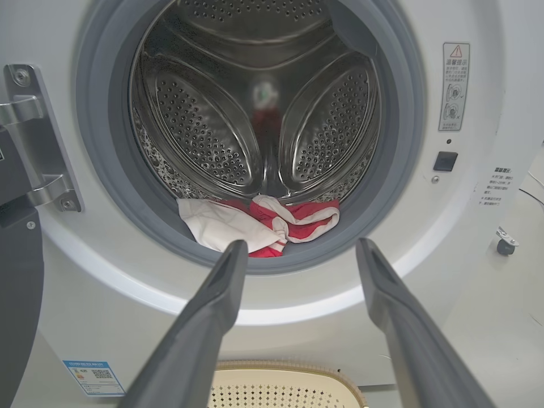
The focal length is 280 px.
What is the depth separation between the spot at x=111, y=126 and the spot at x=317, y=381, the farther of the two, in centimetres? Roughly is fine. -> 13 centimeters
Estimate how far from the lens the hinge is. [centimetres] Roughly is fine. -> 27 centimeters
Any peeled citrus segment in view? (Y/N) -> N
